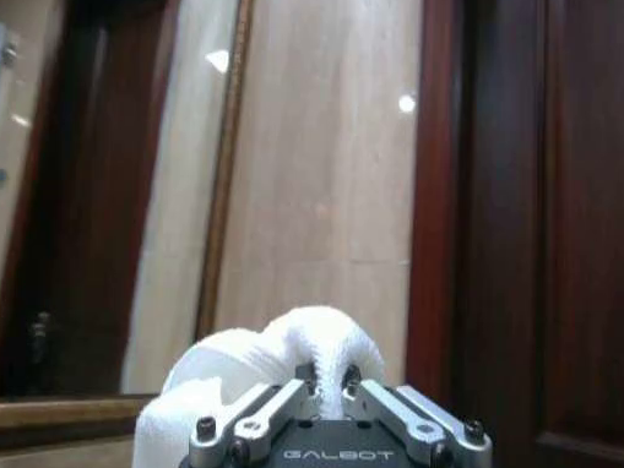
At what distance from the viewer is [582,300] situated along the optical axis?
2.128ft

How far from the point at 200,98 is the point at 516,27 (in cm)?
71.0

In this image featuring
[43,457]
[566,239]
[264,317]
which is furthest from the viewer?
[264,317]

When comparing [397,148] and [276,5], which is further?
[276,5]

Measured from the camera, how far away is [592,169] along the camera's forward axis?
0.676 m

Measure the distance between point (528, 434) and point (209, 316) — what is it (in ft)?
1.912

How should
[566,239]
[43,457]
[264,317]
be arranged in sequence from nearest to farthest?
[43,457]
[566,239]
[264,317]

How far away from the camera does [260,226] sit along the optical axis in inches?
35.35

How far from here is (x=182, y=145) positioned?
39.42 inches

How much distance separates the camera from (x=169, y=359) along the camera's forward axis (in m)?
0.869

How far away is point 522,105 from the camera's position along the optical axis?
746mm

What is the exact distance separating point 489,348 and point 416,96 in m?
0.376

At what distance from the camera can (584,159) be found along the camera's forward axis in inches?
26.96

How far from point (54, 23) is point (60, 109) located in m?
0.316

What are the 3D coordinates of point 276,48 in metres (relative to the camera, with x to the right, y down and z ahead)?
(-0.088, -0.342, 0.984)

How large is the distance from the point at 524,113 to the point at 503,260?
0.692 ft

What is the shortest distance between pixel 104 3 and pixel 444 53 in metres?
1.236

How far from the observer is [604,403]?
1.998 feet

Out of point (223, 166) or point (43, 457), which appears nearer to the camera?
point (43, 457)

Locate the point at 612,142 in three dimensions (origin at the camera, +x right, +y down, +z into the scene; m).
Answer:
(0.501, -0.114, 0.670)

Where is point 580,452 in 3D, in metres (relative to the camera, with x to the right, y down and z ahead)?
(0.413, 0.253, 0.611)

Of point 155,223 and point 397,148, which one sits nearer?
point 397,148

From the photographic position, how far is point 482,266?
0.729m
